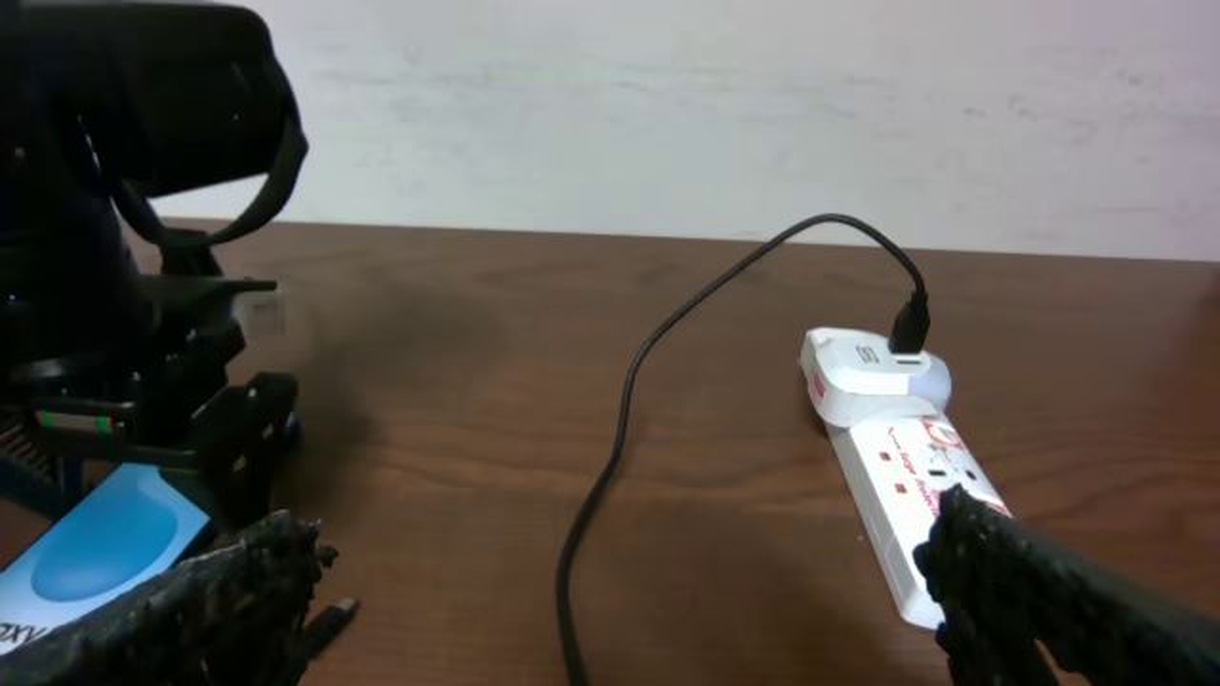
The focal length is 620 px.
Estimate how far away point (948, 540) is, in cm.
8.5
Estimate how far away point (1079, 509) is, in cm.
32.2
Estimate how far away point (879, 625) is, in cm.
26.4
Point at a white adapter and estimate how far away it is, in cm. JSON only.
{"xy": [879, 391], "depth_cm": 33.7}
